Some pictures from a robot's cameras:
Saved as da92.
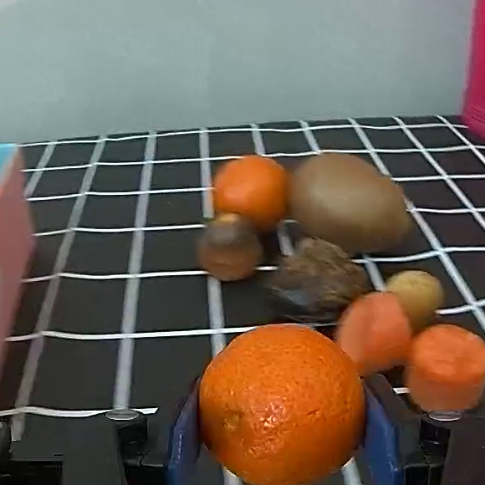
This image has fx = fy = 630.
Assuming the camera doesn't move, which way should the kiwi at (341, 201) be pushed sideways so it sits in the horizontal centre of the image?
left

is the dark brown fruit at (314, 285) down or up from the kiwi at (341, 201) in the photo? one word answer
down

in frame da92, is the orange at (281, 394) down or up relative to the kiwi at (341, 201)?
down

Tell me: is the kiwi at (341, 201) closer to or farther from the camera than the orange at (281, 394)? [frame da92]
farther

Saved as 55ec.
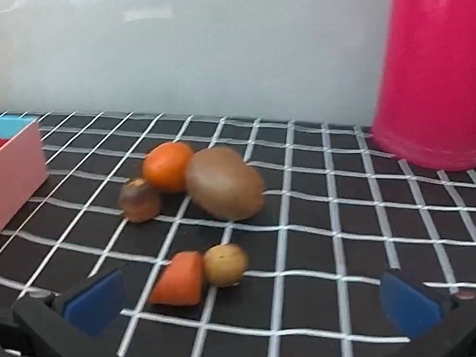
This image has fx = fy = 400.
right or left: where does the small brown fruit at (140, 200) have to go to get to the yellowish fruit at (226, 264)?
right

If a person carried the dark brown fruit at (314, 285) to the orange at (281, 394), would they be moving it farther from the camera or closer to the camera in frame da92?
closer

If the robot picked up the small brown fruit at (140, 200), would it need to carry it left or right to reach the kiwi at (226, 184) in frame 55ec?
right

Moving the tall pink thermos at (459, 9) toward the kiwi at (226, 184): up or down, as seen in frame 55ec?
down

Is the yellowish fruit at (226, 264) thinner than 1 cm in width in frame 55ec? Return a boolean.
false

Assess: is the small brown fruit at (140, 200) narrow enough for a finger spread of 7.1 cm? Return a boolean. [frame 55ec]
true

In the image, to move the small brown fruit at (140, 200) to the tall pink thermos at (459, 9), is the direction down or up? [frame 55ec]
up

